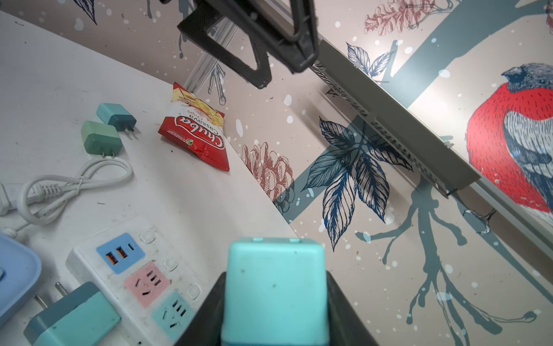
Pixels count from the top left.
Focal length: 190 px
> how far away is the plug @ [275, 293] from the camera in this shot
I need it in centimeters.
7.3 cm.
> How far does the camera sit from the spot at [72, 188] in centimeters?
23.6 cm.
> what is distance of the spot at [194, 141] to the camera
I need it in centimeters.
47.5 cm.
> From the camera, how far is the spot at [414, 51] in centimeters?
50.8 cm.
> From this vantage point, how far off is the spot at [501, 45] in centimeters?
44.0 cm.
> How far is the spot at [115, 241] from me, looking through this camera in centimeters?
21.3 cm.
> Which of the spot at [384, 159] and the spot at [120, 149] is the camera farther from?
The spot at [384, 159].
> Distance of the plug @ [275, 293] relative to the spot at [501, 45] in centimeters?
70.2 cm.
